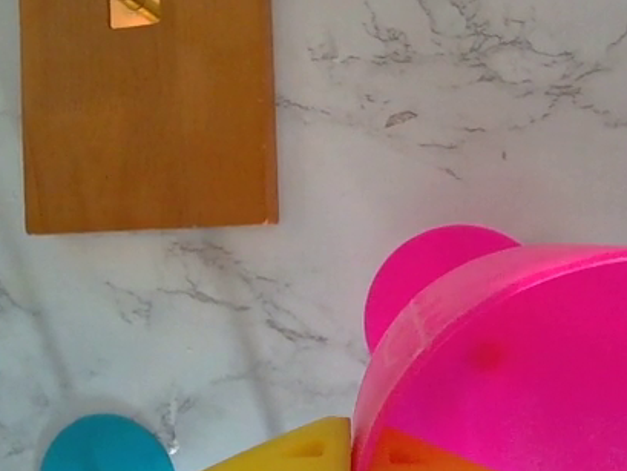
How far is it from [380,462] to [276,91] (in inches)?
8.98

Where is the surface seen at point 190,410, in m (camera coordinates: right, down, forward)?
(-0.058, 0.084, 0.294)

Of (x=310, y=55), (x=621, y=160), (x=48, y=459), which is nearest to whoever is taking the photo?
(x=621, y=160)

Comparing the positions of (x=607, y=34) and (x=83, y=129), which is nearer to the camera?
(x=607, y=34)

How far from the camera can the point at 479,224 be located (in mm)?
261

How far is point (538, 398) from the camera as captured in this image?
0.396 ft

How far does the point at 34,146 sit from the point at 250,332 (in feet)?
0.441

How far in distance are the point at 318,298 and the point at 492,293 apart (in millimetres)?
200

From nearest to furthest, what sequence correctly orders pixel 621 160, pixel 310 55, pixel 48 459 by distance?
pixel 621 160 < pixel 310 55 < pixel 48 459

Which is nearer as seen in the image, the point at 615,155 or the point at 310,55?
the point at 615,155

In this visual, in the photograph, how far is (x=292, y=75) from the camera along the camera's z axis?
0.281 metres

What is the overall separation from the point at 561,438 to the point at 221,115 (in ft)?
0.644

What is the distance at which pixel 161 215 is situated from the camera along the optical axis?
0.902 feet

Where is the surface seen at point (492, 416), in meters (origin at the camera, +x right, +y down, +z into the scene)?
(0.037, 0.037, 0.122)

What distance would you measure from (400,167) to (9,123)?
203 millimetres

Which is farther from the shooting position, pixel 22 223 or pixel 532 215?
pixel 22 223

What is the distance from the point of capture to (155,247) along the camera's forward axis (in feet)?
0.978

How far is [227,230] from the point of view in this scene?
289 millimetres

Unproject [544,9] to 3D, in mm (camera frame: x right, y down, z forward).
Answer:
(100, -98, 253)

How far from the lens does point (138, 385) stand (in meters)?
0.301

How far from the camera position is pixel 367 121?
0.894 ft

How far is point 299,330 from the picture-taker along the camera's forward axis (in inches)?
11.06

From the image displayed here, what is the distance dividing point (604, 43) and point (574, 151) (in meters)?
0.048
